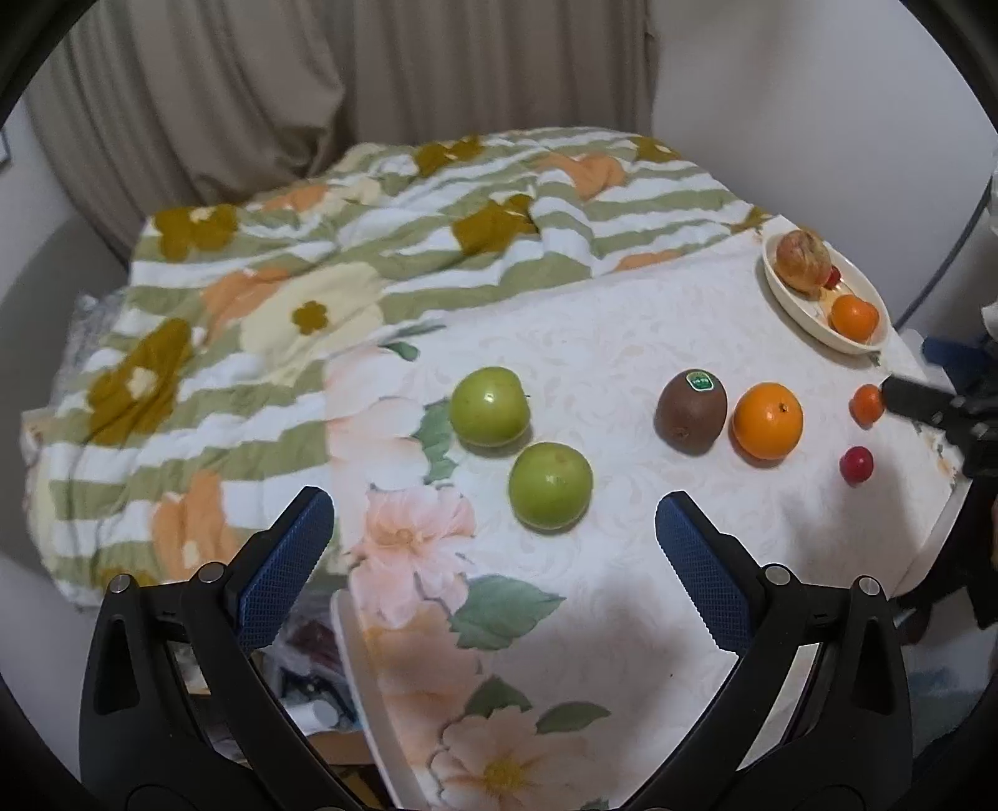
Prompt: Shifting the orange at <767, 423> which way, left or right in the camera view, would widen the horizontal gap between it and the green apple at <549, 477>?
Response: Right.

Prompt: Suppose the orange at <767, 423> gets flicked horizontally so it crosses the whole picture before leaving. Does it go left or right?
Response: Left.

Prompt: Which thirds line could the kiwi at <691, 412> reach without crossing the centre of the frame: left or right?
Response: Right.

